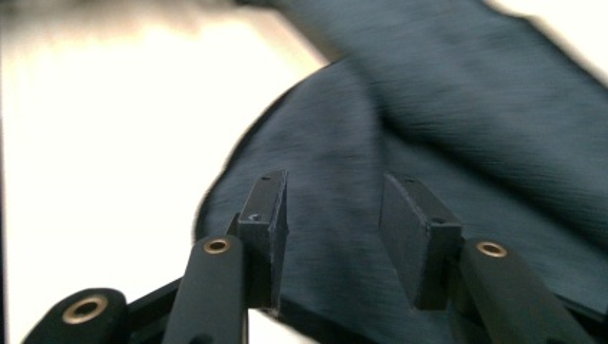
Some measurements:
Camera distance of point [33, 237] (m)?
roughly 0.157 meters
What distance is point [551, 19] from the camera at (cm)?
roughly 20.7 centimeters
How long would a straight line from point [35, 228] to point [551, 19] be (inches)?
roughly 13.2 inches
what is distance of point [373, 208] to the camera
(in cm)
roughly 13.8 centimeters
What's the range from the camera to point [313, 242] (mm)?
roughly 133 millimeters
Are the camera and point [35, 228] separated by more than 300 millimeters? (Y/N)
N
